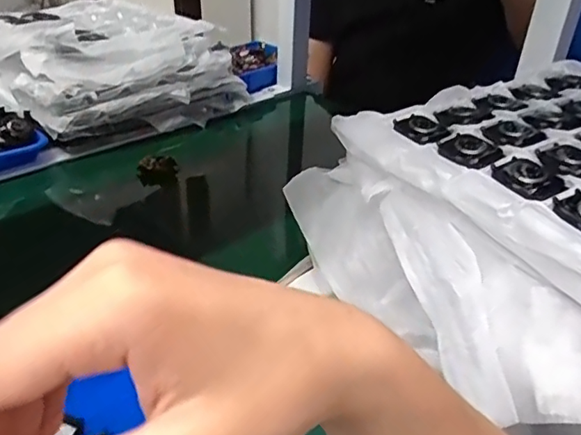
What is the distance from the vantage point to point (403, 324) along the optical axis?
43.3 centimetres

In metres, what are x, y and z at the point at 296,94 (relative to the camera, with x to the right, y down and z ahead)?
(0.009, -0.213, 0.966)

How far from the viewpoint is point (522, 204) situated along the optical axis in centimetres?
38.0

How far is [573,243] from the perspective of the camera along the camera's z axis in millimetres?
346

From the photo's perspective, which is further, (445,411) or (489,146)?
(489,146)

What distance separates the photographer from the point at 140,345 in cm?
13.7

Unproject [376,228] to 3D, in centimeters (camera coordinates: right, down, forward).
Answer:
(7.4, 1.0, 47.8)

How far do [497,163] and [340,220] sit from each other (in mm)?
140

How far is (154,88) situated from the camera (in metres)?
0.801

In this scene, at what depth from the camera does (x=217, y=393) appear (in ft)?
0.476

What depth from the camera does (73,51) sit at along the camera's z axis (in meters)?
0.763

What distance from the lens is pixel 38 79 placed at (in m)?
0.743

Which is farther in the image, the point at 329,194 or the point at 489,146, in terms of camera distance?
the point at 329,194

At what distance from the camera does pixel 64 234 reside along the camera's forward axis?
1044 millimetres

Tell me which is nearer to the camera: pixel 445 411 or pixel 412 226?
pixel 445 411

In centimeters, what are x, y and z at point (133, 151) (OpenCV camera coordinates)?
(-23.2, -9.7, 82.0)

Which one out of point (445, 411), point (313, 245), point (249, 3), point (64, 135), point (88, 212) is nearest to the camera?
point (445, 411)

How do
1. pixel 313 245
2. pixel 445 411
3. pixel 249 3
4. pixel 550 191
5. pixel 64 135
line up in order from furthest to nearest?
1. pixel 249 3
2. pixel 64 135
3. pixel 313 245
4. pixel 550 191
5. pixel 445 411

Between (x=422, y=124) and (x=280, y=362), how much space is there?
0.360 metres

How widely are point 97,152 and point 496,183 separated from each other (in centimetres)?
57.1

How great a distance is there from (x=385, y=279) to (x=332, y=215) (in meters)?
0.078

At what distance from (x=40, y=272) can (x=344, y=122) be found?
2.575 ft

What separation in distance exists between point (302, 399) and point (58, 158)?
2.280 ft
